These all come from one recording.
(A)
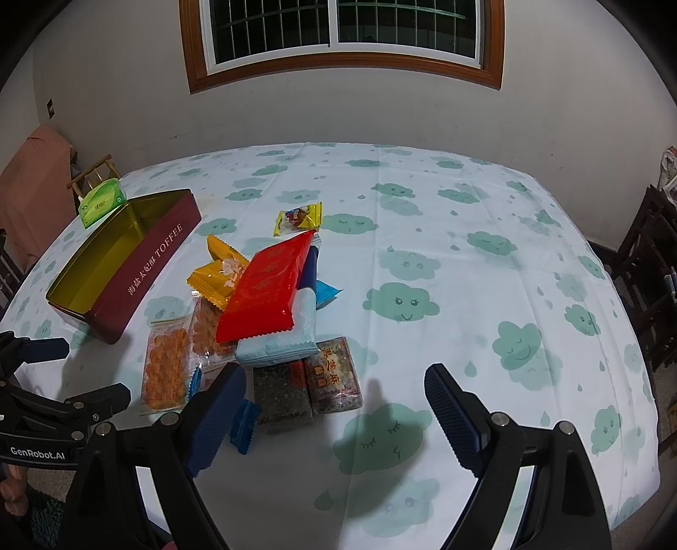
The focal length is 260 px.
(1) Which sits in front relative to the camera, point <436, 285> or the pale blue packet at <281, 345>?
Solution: The pale blue packet at <281, 345>.
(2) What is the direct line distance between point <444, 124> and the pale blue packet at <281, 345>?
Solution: 125.9 centimetres.
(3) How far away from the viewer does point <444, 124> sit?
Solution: 94.0 centimetres.
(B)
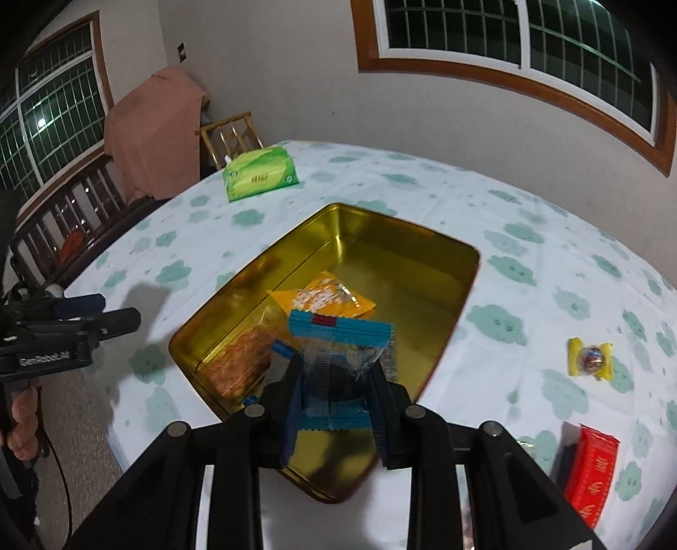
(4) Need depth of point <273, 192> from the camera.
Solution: 43.8 centimetres.
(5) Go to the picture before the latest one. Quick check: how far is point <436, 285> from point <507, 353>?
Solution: 9.6 centimetres.
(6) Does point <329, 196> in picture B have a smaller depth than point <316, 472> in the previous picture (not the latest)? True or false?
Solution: False.
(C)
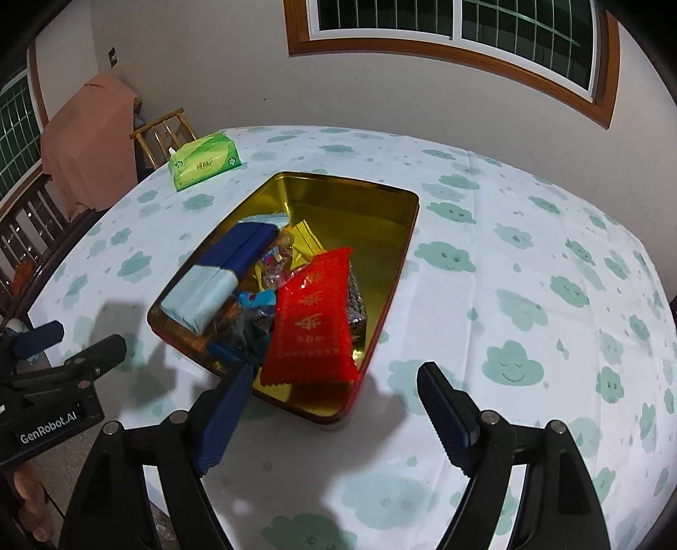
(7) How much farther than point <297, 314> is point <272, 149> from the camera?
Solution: 30.0 centimetres.
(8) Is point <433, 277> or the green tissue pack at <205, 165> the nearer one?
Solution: Point <433, 277>.
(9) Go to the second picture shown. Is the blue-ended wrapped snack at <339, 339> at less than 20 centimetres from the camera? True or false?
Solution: True.
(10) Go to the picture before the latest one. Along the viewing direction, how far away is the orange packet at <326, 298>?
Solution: 22.4 centimetres.
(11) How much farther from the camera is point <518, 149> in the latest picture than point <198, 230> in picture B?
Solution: 42.0 centimetres.
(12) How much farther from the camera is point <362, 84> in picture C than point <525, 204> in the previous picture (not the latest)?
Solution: 53.4 centimetres.
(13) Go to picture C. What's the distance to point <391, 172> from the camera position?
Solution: 37.8 centimetres.
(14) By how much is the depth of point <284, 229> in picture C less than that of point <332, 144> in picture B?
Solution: 39.6 centimetres.
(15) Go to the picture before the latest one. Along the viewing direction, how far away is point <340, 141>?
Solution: 126.8 centimetres.
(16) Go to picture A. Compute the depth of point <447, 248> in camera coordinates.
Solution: 27.6 centimetres.
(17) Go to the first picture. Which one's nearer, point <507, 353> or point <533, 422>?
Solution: Point <533, 422>.
